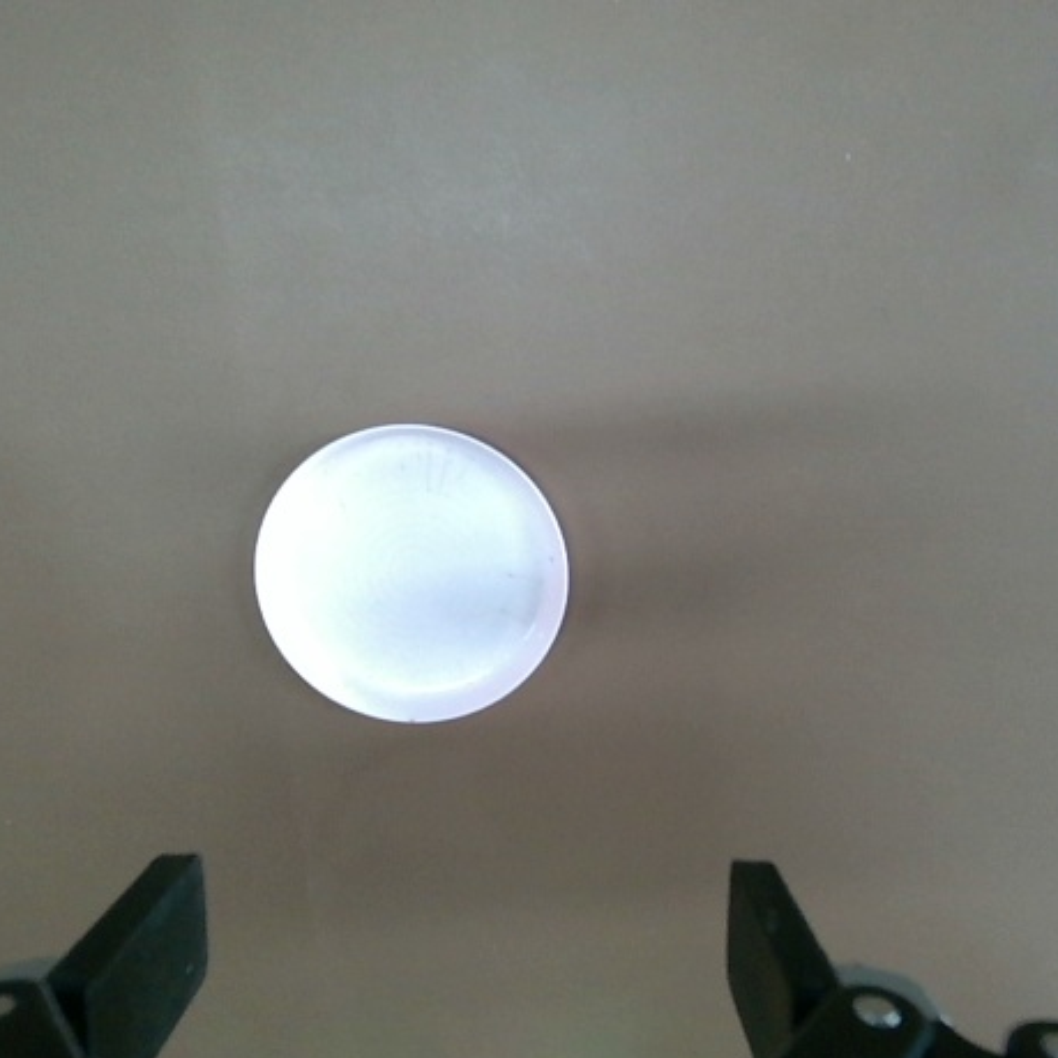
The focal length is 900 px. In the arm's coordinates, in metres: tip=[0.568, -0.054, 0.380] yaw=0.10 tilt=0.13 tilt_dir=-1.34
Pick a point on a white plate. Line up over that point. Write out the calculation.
White plate: at (409, 558)
Where the gripper would land: (499, 501)
Offset right in the picture ≈ -0.056 m
Offset up in the picture ≈ -0.035 m
Picture right, in the arm's axes = (cos(yaw), sin(yaw)) = (cos(0.10), sin(0.10)) = (0.995, 0.100)
Picture up, in the arm's axes = (-sin(yaw), cos(yaw)) = (-0.100, 0.995)
Move = offset right × picture right + offset up × picture up = -0.056 × (0.995, 0.100) + (-0.035) × (-0.100, 0.995) = (-0.052, -0.040) m
Target = tip + move = (0.568, -0.054) + (-0.052, -0.040) = (0.516, -0.094) m
Length of the move = √((-0.052)² + (-0.040)²) = 0.066 m
Lined up to begin with (within 0.02 m)? 0.066 ≥ 0.02, so no
